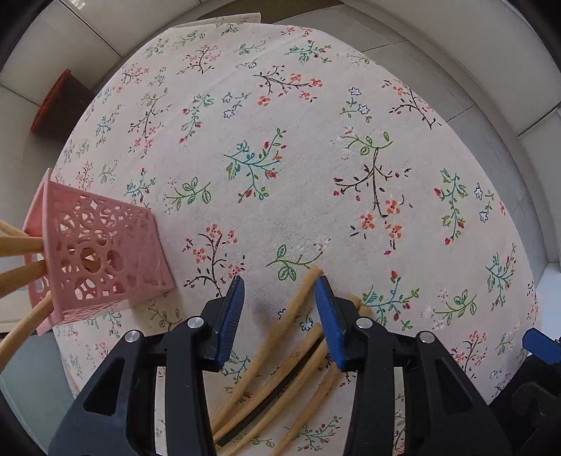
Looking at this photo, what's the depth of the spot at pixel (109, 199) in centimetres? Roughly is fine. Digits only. 11
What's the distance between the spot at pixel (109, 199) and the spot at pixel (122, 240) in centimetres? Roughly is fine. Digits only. 3
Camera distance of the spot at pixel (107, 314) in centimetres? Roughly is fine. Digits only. 16
